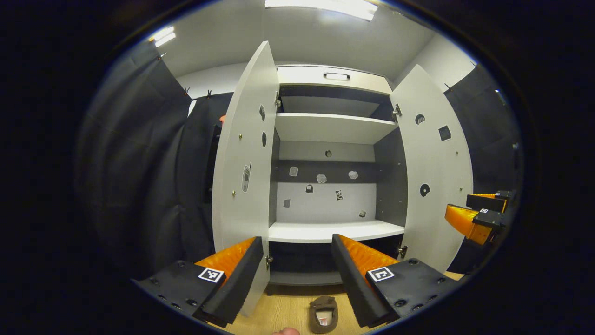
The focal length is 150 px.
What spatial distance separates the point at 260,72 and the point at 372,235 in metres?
0.617

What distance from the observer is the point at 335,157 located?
717 millimetres

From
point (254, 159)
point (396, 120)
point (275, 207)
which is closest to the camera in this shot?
point (254, 159)

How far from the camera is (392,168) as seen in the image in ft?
1.789

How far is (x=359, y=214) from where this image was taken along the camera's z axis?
0.685 m

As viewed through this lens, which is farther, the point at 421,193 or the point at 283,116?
the point at 283,116

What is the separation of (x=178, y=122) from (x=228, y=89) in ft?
1.861

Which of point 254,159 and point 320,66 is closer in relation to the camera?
point 254,159

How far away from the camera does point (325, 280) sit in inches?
14.81

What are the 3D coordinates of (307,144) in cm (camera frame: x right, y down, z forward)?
(5.3, -14.6, 72.9)

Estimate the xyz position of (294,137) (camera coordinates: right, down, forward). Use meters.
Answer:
(-0.011, -0.182, 0.688)

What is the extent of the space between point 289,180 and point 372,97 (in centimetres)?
60.4

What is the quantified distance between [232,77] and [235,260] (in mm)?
1614

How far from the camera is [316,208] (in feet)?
2.288

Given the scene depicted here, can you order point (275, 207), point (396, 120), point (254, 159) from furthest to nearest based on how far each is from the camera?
point (275, 207), point (396, 120), point (254, 159)

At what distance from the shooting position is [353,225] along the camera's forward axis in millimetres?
565

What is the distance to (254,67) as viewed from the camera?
22.5cm

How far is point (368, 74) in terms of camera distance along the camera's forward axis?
49.7 centimetres

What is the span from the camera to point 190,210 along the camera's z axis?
0.779 meters

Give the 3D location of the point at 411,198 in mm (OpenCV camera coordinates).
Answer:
(398, 109, 397)

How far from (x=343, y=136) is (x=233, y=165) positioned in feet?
1.874

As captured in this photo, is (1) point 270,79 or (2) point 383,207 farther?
(2) point 383,207

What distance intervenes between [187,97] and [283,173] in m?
1.105
